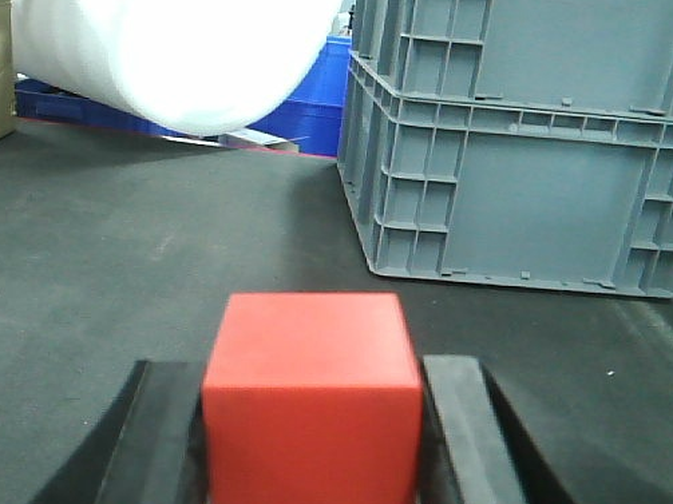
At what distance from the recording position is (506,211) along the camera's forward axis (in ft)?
2.696

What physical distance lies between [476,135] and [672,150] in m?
0.230

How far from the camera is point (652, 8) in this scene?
2.411 ft

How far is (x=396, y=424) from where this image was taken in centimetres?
9.6

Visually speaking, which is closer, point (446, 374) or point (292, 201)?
point (446, 374)

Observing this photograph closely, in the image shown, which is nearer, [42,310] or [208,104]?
[42,310]

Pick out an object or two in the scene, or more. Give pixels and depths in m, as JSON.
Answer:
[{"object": "dark mat", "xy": [76, 272], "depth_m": 0.770}, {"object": "magnetic block", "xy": [313, 419], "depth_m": 0.095}]

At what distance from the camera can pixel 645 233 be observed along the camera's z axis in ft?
2.749

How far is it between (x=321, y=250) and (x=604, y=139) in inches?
14.89

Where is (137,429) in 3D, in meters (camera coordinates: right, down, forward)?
(-0.026, 0.024, 0.088)

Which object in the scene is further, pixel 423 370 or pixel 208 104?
pixel 208 104

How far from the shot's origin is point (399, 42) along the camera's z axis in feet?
2.432

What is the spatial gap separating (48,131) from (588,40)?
1.041 m

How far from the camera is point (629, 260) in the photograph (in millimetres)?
851

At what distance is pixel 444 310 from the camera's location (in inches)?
30.99

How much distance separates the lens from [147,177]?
1.128 meters

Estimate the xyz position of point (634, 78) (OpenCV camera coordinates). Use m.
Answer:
(0.337, -0.198, 0.765)

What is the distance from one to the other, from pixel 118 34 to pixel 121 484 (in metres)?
1.136
